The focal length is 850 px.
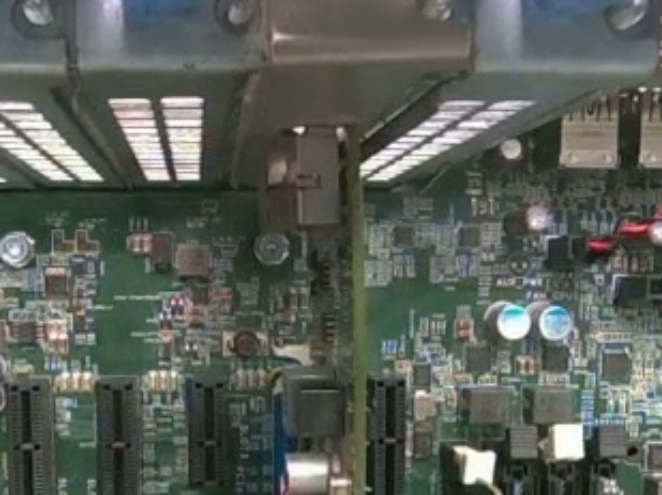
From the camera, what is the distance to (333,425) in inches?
5.31

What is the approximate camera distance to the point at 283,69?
94 mm

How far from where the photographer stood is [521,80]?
0.098 meters

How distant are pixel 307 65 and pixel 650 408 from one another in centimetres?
15.3

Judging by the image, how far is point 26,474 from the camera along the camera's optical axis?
0.184 metres

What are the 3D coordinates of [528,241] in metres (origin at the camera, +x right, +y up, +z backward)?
(0.046, 0.001, -0.206)

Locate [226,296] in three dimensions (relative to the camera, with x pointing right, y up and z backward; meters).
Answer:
(-0.024, -0.011, -0.195)

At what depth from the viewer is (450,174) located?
0.670 ft

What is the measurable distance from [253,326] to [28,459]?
0.060 metres

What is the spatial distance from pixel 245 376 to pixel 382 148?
0.074 metres

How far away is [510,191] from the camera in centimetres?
20.6

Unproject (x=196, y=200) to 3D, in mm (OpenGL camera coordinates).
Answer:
(-31, 11, -195)

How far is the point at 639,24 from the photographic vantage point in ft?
0.313

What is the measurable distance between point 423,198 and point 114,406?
8.7 centimetres

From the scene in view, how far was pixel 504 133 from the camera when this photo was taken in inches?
5.33

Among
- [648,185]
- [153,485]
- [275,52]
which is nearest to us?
[275,52]

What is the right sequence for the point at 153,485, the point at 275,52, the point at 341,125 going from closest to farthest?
1. the point at 275,52
2. the point at 341,125
3. the point at 153,485

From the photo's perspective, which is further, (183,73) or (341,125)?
(341,125)

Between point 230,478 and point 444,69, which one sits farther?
point 230,478

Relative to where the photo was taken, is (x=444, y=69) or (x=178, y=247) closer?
(x=444, y=69)

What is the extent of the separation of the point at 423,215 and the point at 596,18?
110 mm

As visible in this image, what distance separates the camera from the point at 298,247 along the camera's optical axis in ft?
0.649

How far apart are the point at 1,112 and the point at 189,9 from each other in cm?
3.4
